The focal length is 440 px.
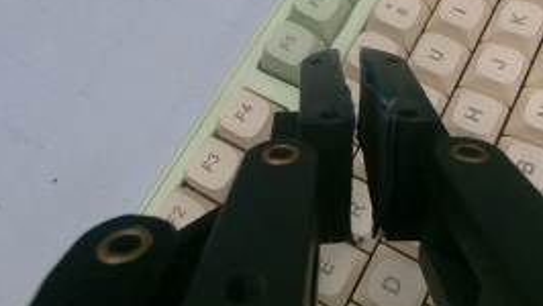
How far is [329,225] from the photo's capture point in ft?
0.287

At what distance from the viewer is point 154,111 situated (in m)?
0.204

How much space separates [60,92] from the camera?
0.735ft

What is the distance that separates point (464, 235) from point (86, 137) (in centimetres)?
18.5

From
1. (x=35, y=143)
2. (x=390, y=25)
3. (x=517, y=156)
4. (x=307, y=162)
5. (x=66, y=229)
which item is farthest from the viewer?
(x=35, y=143)

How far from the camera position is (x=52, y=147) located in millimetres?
214

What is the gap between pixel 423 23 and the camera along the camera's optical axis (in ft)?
0.470

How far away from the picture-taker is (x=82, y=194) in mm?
200

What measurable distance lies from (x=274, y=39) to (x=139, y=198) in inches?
3.53

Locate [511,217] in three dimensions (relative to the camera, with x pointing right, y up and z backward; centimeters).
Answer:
(3.4, -0.9, -5.9)

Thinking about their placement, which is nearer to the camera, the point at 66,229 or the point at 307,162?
the point at 307,162

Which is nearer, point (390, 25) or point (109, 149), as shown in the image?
point (390, 25)

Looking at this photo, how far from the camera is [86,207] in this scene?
198mm

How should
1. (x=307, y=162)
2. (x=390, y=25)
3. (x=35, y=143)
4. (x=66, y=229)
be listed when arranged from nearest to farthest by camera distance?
(x=307, y=162)
(x=390, y=25)
(x=66, y=229)
(x=35, y=143)

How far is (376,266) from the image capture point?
0.125 m

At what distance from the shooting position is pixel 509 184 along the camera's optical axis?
0.066 m

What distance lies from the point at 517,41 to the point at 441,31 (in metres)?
0.024

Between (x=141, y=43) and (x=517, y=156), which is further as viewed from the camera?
(x=141, y=43)

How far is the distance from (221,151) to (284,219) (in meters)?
0.081

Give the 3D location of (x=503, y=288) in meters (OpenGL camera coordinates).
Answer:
(0.028, -0.017, -0.053)

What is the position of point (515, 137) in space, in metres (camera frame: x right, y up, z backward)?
(0.073, 0.004, -0.124)

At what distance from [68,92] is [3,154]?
0.040m
